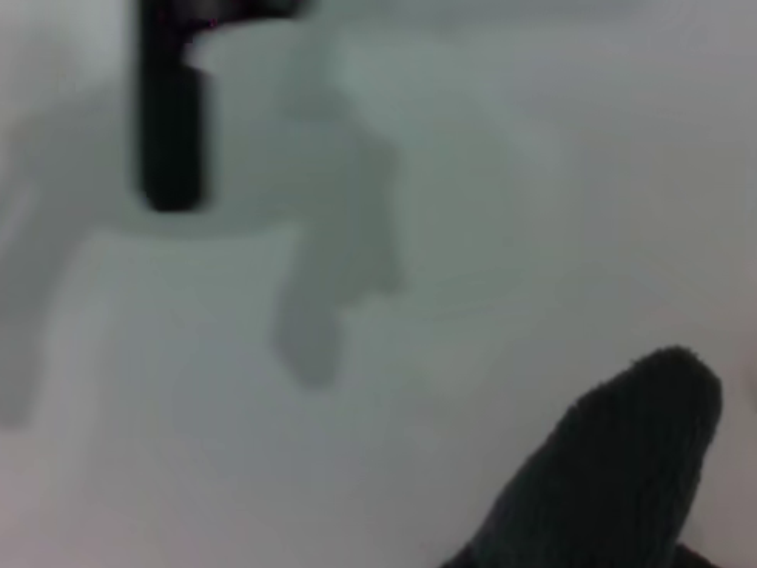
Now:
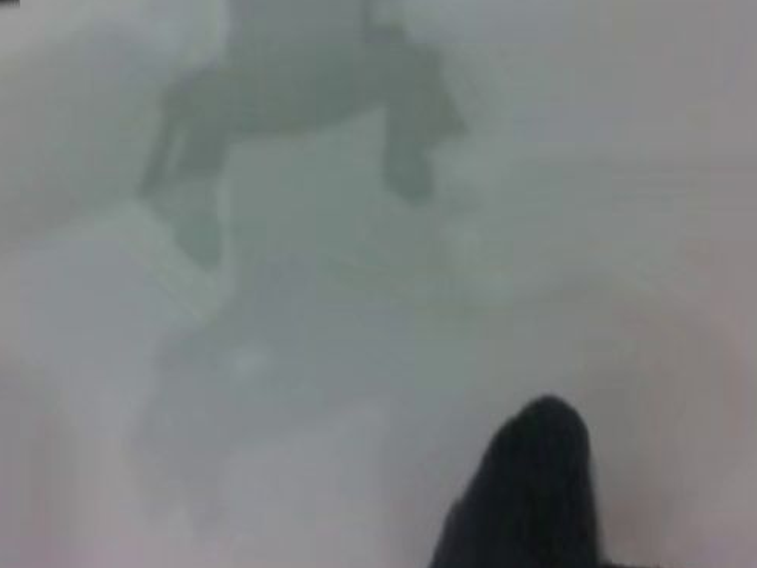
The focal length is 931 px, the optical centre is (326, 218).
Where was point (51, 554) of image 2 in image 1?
out of view
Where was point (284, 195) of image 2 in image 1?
[241, 332]
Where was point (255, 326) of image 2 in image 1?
[179, 535]
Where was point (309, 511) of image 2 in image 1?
out of view
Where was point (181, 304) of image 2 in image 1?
[83, 488]
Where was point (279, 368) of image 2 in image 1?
out of view
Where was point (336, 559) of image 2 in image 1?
out of view
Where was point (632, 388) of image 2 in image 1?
out of view
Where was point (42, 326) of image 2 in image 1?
out of view
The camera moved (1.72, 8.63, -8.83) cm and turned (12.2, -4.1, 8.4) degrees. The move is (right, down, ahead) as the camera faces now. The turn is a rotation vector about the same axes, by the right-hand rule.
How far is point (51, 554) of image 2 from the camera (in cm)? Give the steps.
In image 1: out of view, so can't triangulate
Estimated depth ~ 25.5 cm
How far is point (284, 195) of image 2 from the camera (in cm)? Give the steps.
In image 1: (241, 332)
Lens distortion: small
Corrected for the turn = (241, 332) rotated by (-12.2, 4.1, -8.4) degrees = (339, 547)
Disparity in y = 547 - 195 = 352 px
Pixels from centre = 547 - 218 = 329 px
Depth = (focal length * move down - pixels from centre * move ahead) / disparity = (931 * 8.63 - 329 * (-8.83)) / 352 = (8034.53 - (-2905.07)) / 352 = 10939.6 / 352 = 31.1 cm
